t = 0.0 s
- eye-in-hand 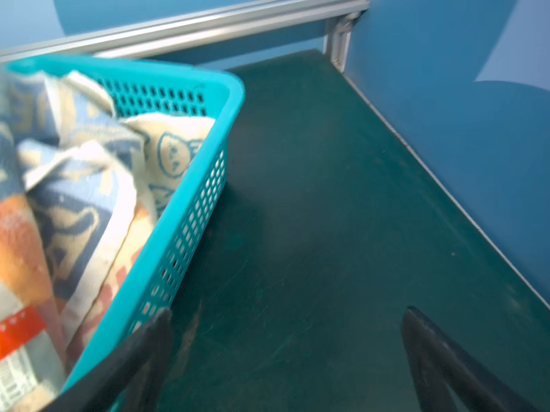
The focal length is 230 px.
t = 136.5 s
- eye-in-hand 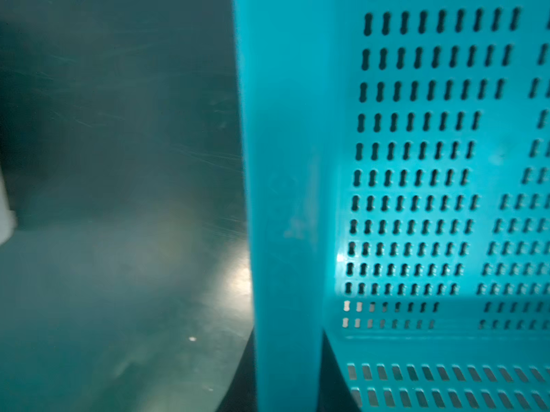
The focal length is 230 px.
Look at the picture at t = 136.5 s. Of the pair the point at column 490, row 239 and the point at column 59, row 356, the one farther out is the point at column 59, row 356.
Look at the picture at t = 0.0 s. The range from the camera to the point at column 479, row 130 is 9.1 inches.
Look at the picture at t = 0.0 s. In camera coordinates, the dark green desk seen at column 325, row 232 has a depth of 9.3 inches.
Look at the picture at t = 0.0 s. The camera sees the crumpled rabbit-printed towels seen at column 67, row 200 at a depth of 6.6 inches.
